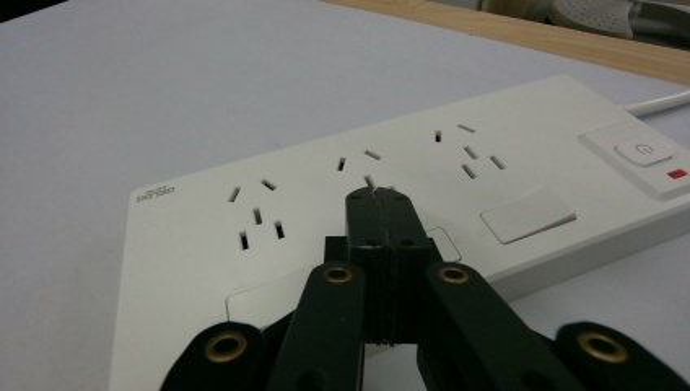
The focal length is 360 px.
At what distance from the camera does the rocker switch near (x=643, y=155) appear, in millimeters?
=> 131
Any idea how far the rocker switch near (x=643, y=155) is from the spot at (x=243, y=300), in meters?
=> 0.151
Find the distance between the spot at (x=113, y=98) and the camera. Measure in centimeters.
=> 24.2
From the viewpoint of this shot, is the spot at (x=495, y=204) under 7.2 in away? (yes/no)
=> yes
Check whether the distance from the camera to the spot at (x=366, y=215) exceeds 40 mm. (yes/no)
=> yes
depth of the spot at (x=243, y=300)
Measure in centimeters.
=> 10.7
